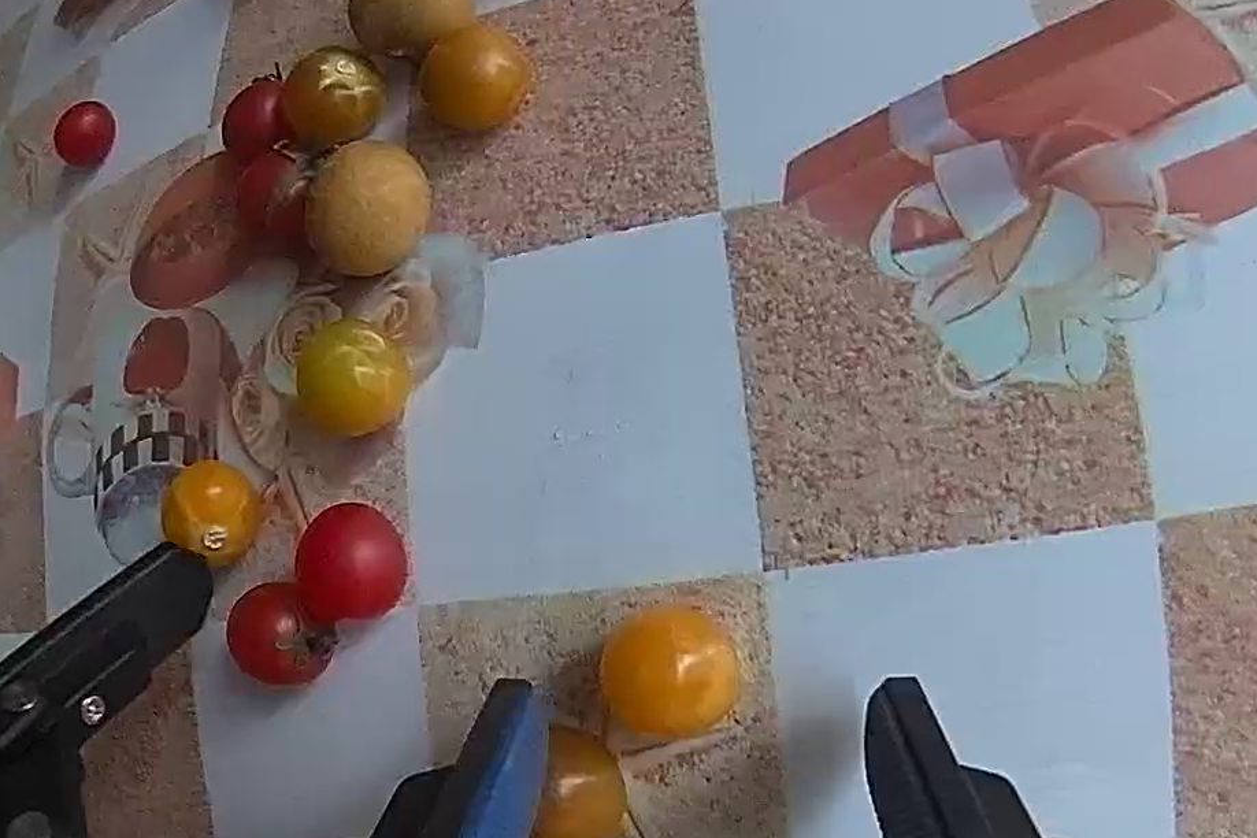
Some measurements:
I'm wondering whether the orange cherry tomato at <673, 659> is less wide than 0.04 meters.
yes
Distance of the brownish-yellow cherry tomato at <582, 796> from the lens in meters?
About 0.127 meters.
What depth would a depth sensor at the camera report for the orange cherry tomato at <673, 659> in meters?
It's roughly 0.126 meters from the lens.
